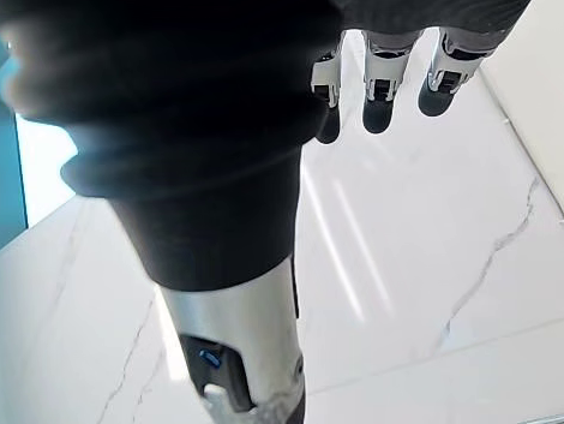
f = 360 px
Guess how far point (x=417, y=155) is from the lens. Looks like 61.6 centimetres.
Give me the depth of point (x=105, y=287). It's about 88.4 centimetres away.
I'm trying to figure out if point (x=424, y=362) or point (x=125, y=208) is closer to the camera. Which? Point (x=125, y=208) is nearer the lens.
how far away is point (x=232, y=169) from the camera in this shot Looks like 5.0 centimetres.
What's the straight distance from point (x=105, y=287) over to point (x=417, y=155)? Approximately 76.2 centimetres.
